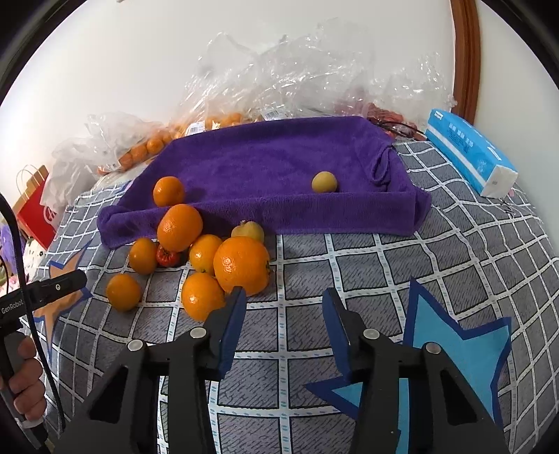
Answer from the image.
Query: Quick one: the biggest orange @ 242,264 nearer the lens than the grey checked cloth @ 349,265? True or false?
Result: True
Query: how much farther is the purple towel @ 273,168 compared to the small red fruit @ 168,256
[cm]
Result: The purple towel @ 273,168 sits 9.0 cm further back.
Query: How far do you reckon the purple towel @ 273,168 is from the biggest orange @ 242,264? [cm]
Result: Around 16.5 cm.
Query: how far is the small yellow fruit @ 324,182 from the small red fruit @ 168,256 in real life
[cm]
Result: Somewhere around 16.2 cm.
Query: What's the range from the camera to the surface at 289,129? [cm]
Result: I'd estimate 30.5 cm.
